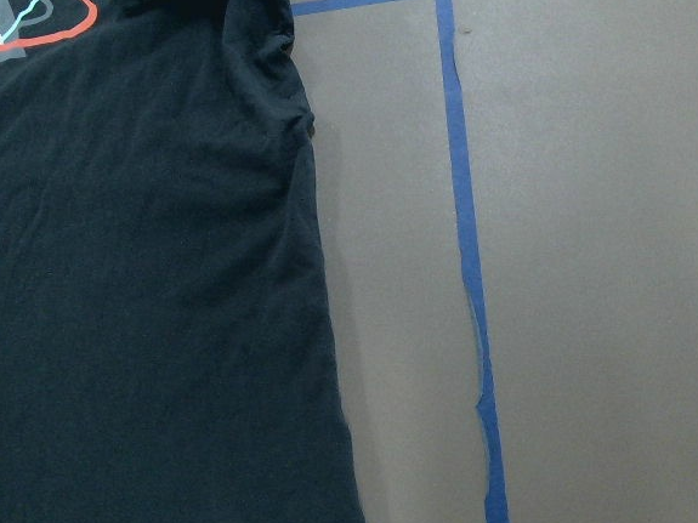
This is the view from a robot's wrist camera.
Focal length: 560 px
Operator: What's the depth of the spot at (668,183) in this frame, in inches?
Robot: 11.2 in
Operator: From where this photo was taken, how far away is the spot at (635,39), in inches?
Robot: 12.4 in
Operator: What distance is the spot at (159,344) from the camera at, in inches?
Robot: 11.7 in
